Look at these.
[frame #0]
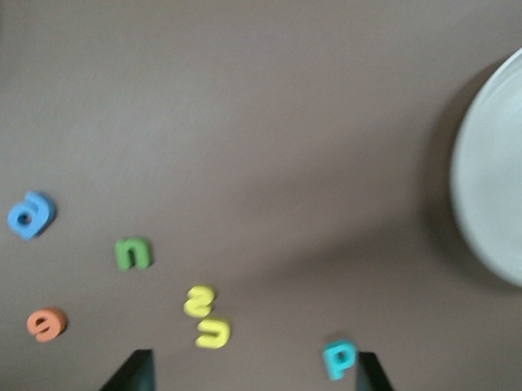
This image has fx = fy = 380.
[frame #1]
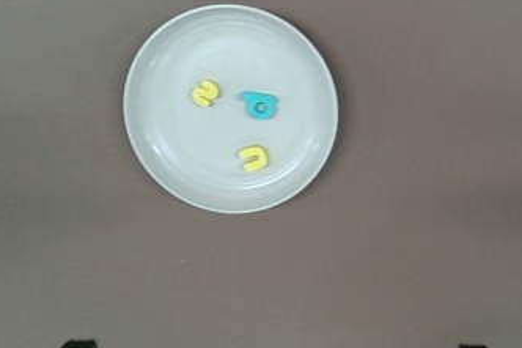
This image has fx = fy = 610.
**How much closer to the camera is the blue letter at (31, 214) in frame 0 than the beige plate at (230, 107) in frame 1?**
11.8 inches

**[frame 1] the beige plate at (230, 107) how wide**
7.8 inches

